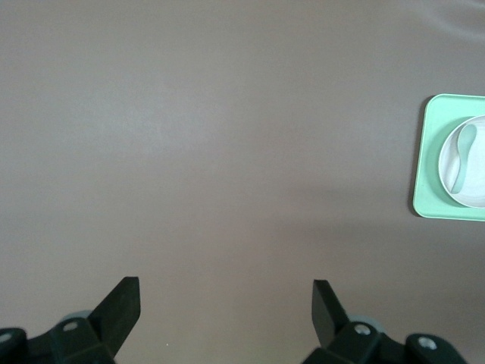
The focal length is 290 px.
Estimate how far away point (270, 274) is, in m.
0.662
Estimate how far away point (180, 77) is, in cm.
61.8
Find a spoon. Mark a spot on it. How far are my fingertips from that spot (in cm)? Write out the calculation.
Where the fingertips would meet: pixel (226, 296), depth ~ 16.4 cm
Spoon: pixel (467, 136), depth ~ 61.1 cm
Forward = object depth - fingertip depth = 61.1 - 16.4 = 44.7 cm
Right of the fingertips ~ 47.7 cm
Down from the fingertips ~ -16.5 cm
Straight-line distance = sqrt(forward**2 + right**2 + down**2) = sqrt(44.7**2 + 47.7**2 + (-16.5)**2) = 67.4 cm
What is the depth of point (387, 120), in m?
0.628
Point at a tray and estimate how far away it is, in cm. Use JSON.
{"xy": [447, 110], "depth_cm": 62.1}
